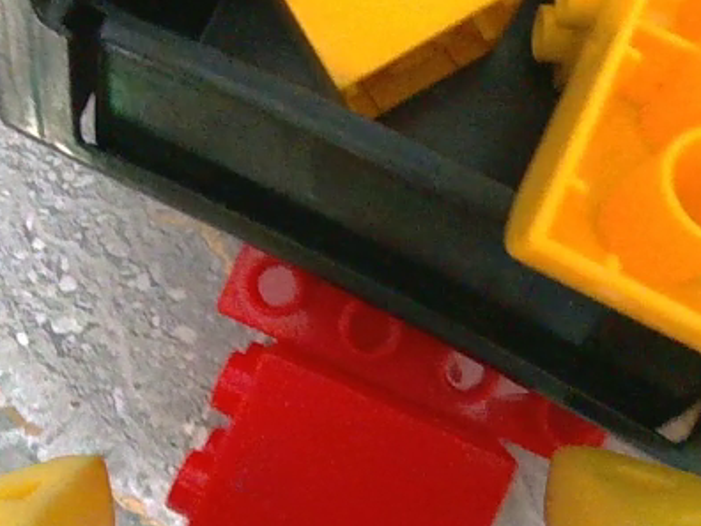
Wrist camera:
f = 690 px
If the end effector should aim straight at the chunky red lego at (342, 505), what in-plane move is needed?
Right: 2 mm, down: 3 mm.
